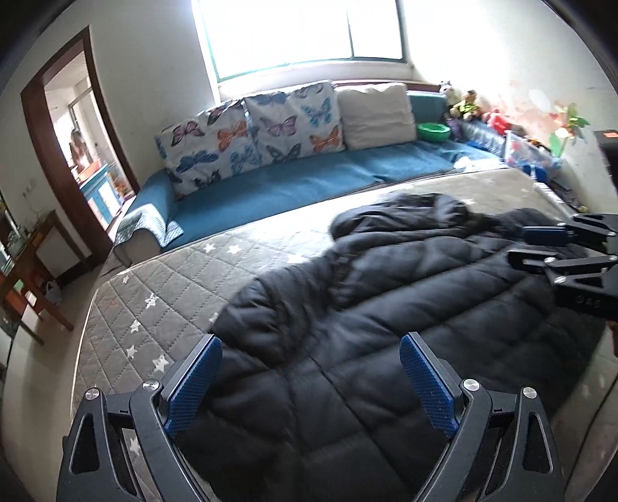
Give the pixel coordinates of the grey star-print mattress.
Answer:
(185, 278)

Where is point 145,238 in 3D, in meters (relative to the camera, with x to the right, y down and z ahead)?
(-0.679, -0.113, 0.812)

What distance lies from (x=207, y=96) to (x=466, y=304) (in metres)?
1.626

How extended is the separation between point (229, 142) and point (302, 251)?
116.5cm

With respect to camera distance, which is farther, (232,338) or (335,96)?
(335,96)

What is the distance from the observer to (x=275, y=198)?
101.7 cm

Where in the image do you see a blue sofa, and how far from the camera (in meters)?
(294,182), 1.106 meters

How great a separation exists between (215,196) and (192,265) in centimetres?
93.3

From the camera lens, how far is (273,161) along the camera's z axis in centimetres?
129.3

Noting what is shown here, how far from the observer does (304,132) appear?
122.1cm

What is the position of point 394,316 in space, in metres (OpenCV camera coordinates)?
(0.072, 0.043, 0.187)

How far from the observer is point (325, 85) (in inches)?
43.59

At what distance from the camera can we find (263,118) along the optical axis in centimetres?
114.4

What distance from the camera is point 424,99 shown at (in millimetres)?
1296

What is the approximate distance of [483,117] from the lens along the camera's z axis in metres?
1.143

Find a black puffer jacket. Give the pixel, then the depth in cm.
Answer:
(386, 309), 19.3 cm

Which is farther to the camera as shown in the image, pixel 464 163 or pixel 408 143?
pixel 408 143

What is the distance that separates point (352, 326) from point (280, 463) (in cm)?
13.1

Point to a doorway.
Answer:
[77, 147]

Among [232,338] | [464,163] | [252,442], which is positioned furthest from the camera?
[464,163]

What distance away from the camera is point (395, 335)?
0.589ft
